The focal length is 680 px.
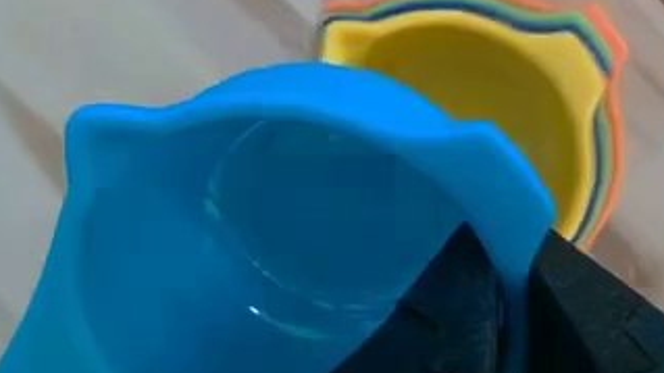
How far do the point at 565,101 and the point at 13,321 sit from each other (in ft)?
0.829

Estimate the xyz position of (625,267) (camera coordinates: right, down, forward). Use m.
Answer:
(0.099, 0.028, 0.218)

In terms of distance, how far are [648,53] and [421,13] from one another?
0.286ft

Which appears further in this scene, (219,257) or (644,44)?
(644,44)

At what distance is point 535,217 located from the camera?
86mm

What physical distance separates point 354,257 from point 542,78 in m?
0.060

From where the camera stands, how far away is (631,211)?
0.211 m

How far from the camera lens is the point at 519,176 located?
83mm

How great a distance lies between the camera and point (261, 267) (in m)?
0.129

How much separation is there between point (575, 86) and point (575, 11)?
0.066 metres

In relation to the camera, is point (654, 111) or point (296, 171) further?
point (654, 111)

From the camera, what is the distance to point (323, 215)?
4.83 inches

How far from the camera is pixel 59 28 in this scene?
25.7 cm

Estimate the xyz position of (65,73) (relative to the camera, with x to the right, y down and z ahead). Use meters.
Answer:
(-0.096, -0.042, 0.262)

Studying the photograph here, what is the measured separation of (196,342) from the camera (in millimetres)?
119

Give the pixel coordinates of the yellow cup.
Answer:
(479, 111)

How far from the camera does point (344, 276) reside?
12.8 centimetres

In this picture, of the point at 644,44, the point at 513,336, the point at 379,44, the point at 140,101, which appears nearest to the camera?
the point at 513,336
